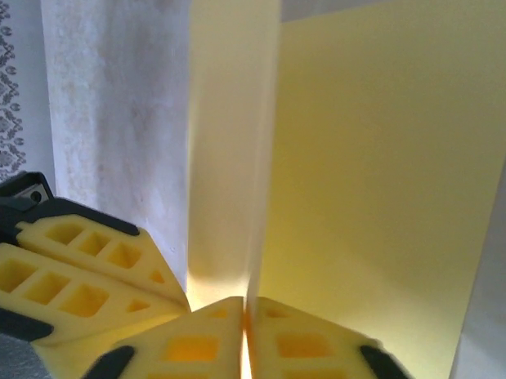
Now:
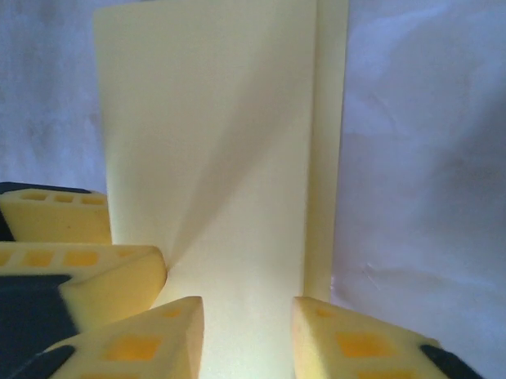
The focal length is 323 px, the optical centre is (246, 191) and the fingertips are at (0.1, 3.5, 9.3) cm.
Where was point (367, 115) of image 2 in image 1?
out of view
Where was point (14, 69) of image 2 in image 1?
[125, 53]
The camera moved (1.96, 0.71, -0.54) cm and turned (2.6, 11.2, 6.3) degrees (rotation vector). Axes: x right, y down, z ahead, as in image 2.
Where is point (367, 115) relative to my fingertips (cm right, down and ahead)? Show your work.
In image 1: out of view, so can't triangulate
Estimated depth ~ 8.6 cm
Right of the camera = (x - centre x) * depth / focal length = (367 - 246) * 8.6 / 323 = 3.2 cm
Down from the camera = (y - centre y) * depth / focal length = (115 - 191) * 8.6 / 323 = -2.0 cm
Offset = (right, down, depth) - fingertips = (3.2, -2.0, 8.6) - (0.1, 3.5, 9.3) = (3.1, -5.5, -0.7) cm
Is that point where the fingertips would close? no
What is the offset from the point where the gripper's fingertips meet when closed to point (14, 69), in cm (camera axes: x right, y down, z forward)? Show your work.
In image 1: (125, 53)
Lens distortion: small, but the parallax is too slight for a reliable depth
Estimated depth ~ 23.4 cm
Right of the camera ~ -17.1 cm
Down from the camera ~ -9.0 cm
Offset = (right, down, depth) - fingertips = (-17.1, -9.0, 23.4) - (0.1, 3.5, 9.3) = (-17.2, -12.5, 14.1) cm
Is that point where the fingertips would close? no
